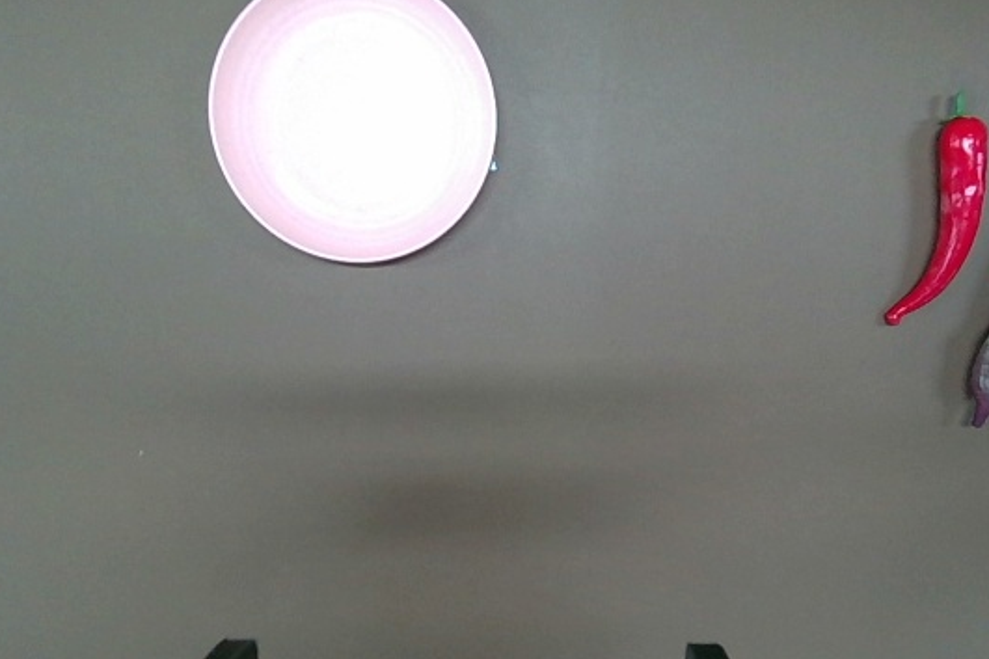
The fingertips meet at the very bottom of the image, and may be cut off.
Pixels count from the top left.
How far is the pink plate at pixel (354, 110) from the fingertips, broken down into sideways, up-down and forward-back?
left 10.8 cm / up 22.6 cm / forward 36.9 cm
